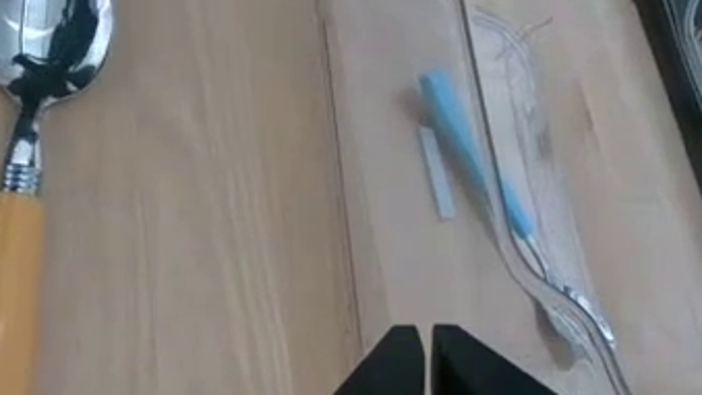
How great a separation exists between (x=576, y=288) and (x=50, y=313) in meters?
0.25

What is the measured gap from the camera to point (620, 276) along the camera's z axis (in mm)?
364

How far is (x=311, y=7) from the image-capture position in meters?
0.30

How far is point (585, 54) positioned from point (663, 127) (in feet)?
0.28

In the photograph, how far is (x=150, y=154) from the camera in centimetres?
22.6

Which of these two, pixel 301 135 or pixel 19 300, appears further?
pixel 301 135

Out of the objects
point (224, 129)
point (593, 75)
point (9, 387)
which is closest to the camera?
point (9, 387)

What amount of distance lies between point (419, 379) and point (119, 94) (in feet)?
0.58

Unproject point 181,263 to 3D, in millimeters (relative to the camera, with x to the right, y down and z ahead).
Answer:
(-55, 22, 217)

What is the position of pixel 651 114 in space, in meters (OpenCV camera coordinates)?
(0.207, -0.057, 0.459)

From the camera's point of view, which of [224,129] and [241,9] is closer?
[224,129]

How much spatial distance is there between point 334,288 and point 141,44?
0.11 meters

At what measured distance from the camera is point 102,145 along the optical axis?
21.6 centimetres

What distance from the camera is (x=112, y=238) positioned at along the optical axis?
0.679ft

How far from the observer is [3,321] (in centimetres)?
17.5

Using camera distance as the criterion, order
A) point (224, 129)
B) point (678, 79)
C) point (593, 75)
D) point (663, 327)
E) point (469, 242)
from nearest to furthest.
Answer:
point (224, 129) → point (469, 242) → point (663, 327) → point (593, 75) → point (678, 79)

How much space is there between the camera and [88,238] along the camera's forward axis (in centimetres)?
20.2

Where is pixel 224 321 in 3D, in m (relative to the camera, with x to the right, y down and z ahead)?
(-0.041, 0.041, 0.218)

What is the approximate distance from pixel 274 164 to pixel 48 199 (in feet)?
0.27

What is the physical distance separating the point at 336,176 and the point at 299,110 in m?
0.03

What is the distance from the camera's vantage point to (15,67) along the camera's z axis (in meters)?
0.20

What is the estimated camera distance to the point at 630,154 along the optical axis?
1.384ft

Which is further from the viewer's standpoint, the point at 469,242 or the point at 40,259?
the point at 469,242
